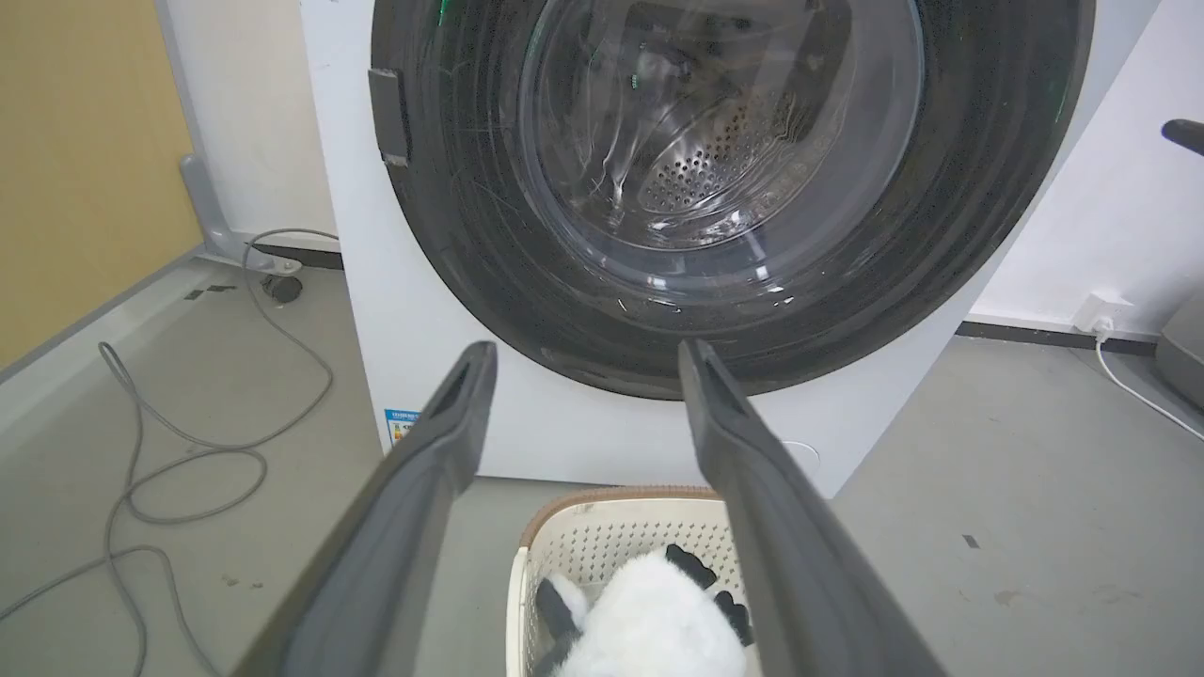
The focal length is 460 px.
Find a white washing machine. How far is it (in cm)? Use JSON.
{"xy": [637, 172], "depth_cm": 42.1}
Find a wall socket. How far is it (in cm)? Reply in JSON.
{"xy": [1105, 304], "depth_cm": 104.3}
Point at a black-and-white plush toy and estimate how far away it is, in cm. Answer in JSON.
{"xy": [662, 628], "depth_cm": 38.7}
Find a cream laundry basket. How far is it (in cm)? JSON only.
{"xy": [604, 525], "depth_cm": 47.4}
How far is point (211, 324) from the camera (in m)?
0.830
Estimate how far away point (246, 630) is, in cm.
45.2
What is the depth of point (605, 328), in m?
0.425
